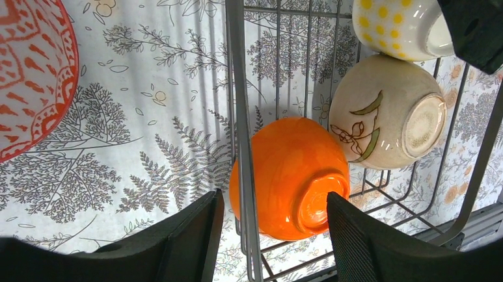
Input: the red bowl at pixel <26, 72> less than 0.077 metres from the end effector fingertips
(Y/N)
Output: N
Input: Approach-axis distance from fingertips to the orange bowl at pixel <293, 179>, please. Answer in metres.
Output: 0.040 metres or so.
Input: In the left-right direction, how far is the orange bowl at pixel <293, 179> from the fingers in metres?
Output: Best guess: 0.014 metres right.
